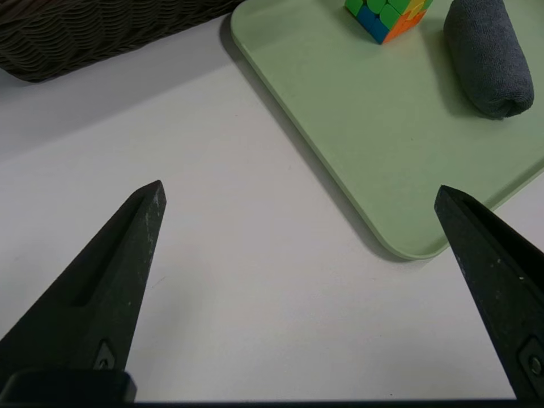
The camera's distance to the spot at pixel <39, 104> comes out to 27.6 centimetres.
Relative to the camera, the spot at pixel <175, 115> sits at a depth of 29.1 centimetres.
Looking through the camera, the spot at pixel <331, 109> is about 31.2 centimetres away.
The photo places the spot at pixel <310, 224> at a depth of 27.6 centimetres.
